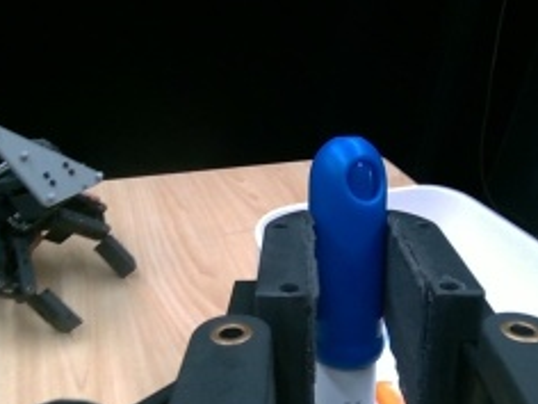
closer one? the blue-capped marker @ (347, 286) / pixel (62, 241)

The blue-capped marker @ (347, 286) is nearer.

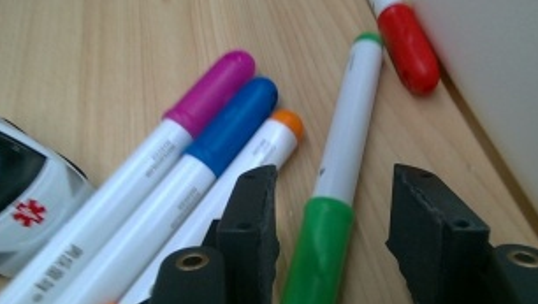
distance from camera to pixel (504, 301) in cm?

I'd say 5.7 centimetres.

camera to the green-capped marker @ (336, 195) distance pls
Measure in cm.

The green-capped marker @ (336, 195) sits about 12.5 centimetres away.

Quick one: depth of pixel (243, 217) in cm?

Looks like 7.6 centimetres.

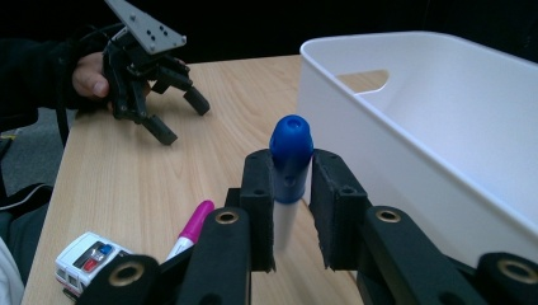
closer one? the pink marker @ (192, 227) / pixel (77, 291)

Pixel (77, 291) is in front.

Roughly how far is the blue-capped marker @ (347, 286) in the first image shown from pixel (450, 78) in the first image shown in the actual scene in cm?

I get 143.7 centimetres.

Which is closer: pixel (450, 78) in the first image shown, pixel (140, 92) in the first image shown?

It looks like pixel (140, 92) in the first image shown is nearer.

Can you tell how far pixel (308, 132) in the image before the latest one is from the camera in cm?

It's about 15.9 centimetres away.

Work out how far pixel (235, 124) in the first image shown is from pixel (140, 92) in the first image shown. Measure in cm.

Somewhere around 22.9 centimetres.

